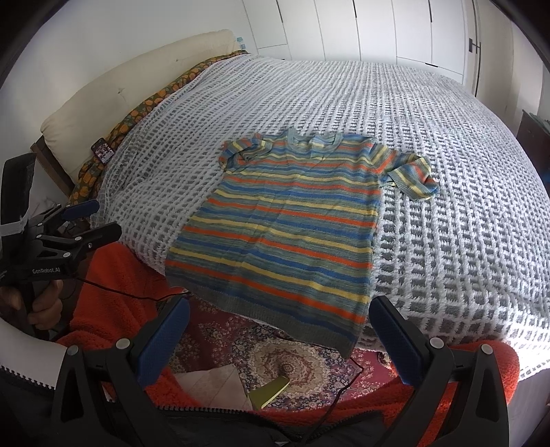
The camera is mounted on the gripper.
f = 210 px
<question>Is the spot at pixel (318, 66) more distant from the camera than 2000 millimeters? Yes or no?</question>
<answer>No.</answer>
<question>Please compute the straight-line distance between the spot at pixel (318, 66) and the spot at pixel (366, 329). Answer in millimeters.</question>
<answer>1674 millimeters.</answer>
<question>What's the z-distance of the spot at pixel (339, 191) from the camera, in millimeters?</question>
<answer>419 millimeters.</answer>
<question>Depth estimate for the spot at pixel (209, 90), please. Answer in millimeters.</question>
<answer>900 millimeters.</answer>
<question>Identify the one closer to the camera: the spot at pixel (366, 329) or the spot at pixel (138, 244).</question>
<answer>The spot at pixel (366, 329).</answer>
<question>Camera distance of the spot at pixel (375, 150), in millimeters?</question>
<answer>483 millimeters.</answer>
